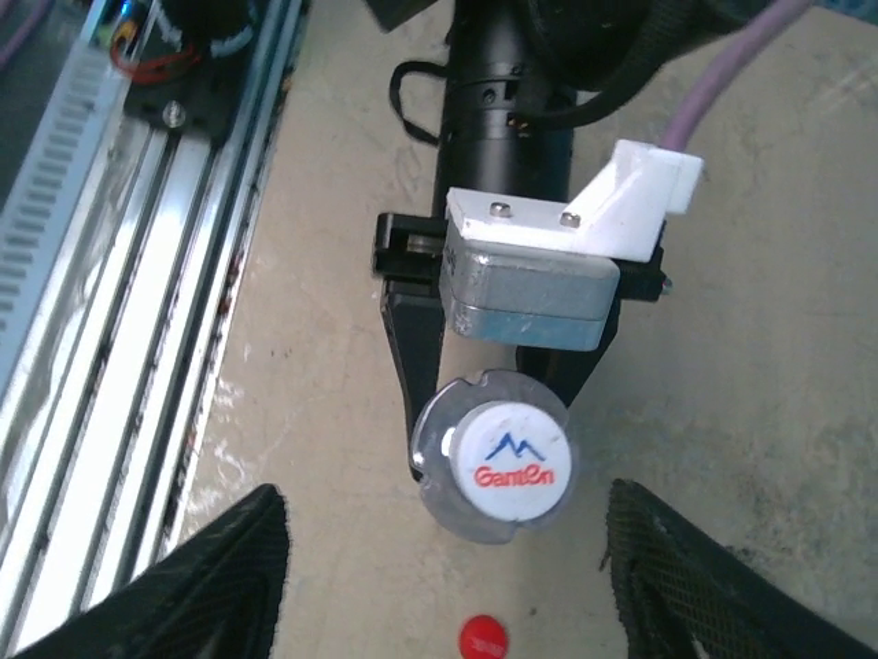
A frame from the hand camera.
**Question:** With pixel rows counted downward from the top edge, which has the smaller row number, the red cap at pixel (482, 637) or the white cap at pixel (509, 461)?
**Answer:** the white cap

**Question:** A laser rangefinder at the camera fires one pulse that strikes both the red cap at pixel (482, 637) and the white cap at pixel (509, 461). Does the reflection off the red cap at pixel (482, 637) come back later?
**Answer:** yes

